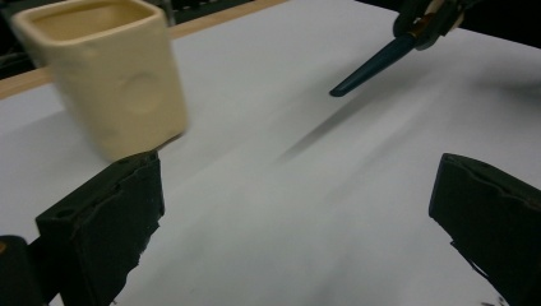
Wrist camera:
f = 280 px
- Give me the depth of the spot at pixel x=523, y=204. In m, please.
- Its depth is about 0.062 meters.
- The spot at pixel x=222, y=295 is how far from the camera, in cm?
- Close to 17.2 centimeters.
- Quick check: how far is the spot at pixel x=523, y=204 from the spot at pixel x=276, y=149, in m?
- Looks like 0.208 meters.
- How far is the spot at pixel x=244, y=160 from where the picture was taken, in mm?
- Roughly 254 millimeters from the viewpoint.
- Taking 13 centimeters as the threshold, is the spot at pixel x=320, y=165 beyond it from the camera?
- yep
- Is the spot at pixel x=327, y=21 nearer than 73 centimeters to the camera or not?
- yep
